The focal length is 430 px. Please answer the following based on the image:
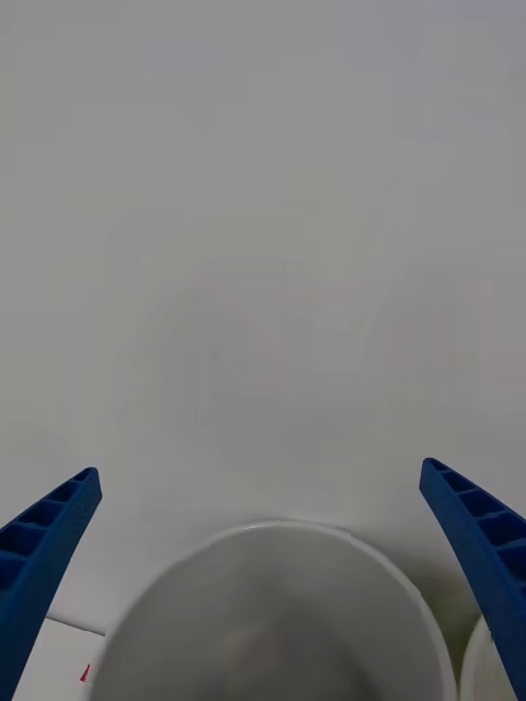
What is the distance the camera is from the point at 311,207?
9.00 inches

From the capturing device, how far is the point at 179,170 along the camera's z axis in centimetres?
24.4

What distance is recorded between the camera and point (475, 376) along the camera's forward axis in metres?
0.24

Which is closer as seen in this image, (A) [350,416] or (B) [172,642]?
(A) [350,416]

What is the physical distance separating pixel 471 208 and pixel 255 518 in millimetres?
266

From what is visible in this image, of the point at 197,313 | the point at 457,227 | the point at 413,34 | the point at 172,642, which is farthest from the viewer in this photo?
the point at 172,642

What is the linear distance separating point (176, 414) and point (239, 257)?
0.13 meters

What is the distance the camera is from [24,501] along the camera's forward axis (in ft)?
1.45

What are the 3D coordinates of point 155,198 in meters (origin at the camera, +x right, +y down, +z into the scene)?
(-0.062, -0.093, 0.257)

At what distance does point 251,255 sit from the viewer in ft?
0.82

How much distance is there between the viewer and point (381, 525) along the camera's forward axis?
30.4 cm

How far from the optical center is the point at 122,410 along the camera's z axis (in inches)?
13.42

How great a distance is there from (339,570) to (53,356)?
10.73 inches

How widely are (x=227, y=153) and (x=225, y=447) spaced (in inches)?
7.82

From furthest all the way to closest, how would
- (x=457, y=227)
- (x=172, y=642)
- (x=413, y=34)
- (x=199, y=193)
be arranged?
(x=172, y=642) → (x=199, y=193) → (x=457, y=227) → (x=413, y=34)

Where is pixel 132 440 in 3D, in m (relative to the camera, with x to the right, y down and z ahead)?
(-0.103, 0.071, 0.351)

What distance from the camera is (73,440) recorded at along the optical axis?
37.7 centimetres

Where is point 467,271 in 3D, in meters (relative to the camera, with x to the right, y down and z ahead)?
(0.105, -0.042, 0.215)

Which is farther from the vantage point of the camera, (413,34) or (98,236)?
(98,236)

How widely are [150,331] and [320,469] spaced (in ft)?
0.50

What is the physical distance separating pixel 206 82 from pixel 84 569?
0.48 m

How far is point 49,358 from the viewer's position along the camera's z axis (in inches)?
13.54

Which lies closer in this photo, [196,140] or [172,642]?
[196,140]
